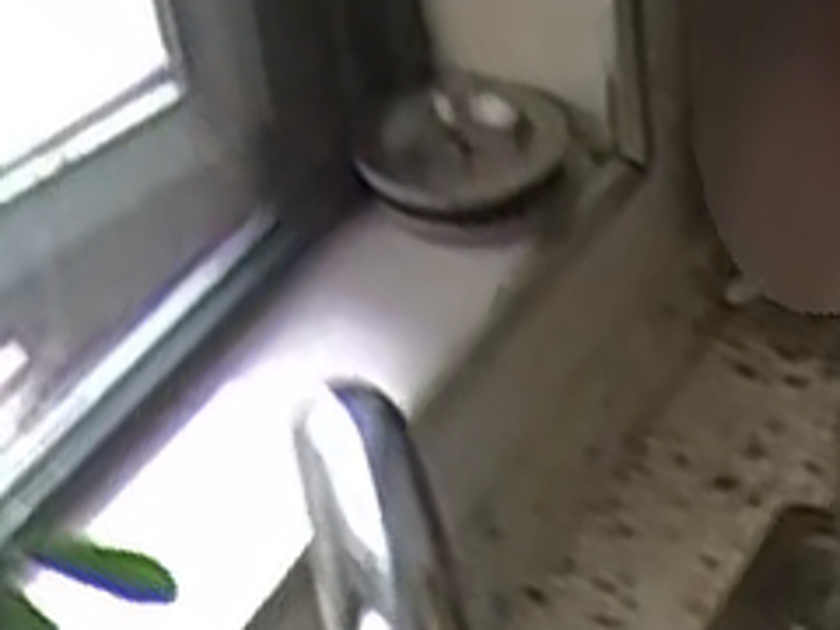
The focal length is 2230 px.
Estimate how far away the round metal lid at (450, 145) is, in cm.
90.0
